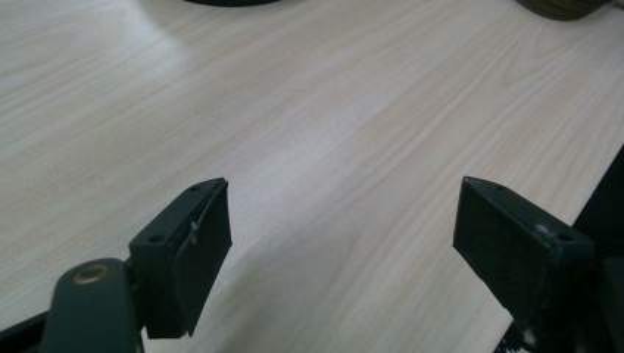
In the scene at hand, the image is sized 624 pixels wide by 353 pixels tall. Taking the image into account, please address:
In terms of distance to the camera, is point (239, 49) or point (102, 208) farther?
point (239, 49)

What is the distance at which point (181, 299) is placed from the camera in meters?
0.068

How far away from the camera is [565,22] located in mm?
229

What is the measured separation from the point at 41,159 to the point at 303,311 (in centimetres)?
13.2

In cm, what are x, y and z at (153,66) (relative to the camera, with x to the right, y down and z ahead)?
(-8.4, -5.8, 16.9)

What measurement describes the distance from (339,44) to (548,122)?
131mm

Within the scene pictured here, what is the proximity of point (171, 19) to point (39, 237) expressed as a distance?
0.434 ft

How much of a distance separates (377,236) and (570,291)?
0.082 m

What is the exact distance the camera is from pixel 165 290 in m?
0.067

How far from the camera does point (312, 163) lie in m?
0.155

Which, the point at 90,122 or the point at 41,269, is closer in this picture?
the point at 41,269

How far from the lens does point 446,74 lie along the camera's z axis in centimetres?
19.3

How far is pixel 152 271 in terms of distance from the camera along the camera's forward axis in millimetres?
65

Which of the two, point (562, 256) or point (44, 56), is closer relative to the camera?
point (562, 256)

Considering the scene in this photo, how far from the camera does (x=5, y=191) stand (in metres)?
0.132

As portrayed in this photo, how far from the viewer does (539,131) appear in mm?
181

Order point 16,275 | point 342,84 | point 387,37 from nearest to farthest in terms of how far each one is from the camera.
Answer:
point 16,275, point 342,84, point 387,37

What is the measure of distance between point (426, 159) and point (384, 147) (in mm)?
22

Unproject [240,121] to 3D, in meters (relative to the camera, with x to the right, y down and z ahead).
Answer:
(-0.036, -0.028, 0.161)

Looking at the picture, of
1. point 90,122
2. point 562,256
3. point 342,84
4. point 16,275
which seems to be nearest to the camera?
point 562,256

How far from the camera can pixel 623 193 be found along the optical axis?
0.547ft

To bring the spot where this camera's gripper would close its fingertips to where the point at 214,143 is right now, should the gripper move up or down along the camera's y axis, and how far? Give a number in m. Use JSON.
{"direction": "up", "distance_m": 0.024}

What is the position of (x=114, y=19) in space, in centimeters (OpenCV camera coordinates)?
(-11.2, -8.9, 17.9)

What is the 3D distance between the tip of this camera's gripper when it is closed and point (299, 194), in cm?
3.7

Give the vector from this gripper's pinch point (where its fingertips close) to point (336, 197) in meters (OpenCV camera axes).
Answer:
(0.002, 0.002, 0.035)

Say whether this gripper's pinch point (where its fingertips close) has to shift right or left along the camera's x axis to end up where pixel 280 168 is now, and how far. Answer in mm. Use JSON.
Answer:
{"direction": "left", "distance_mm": 25}

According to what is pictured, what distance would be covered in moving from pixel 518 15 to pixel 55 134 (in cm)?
29.4
